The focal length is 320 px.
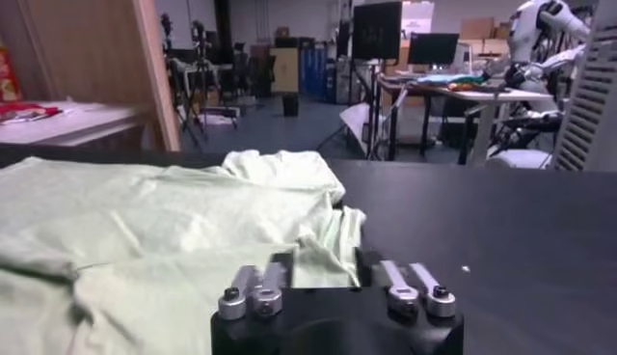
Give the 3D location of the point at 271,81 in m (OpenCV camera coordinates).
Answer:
(-0.908, -2.346, 7.360)

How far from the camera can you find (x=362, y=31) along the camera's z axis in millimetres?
2012

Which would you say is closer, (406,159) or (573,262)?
(573,262)

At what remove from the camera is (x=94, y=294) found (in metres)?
0.228

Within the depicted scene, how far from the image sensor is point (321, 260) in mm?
244

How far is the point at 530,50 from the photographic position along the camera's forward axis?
2184 millimetres

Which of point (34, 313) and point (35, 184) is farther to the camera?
point (35, 184)

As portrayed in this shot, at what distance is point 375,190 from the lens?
418 millimetres

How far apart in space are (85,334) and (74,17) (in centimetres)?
156.4

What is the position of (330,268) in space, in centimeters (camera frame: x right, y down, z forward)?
(1.5, 6.6, 24.3)

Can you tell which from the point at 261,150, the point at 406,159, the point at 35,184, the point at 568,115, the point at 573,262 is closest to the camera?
the point at 573,262

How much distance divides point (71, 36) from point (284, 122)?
354.3 centimetres

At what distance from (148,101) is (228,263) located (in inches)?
55.82

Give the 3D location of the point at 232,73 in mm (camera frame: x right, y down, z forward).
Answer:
(-1540, -2157, 6277)

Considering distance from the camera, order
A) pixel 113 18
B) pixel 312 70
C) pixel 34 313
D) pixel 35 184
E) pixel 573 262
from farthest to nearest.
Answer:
1. pixel 312 70
2. pixel 113 18
3. pixel 35 184
4. pixel 573 262
5. pixel 34 313

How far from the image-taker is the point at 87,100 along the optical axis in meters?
1.413

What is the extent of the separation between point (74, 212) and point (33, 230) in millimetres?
41

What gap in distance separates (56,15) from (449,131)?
357.5cm

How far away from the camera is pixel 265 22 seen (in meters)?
7.084

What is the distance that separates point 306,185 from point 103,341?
0.279 metres

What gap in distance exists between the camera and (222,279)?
0.248 meters

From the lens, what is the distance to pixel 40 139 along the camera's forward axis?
766 millimetres
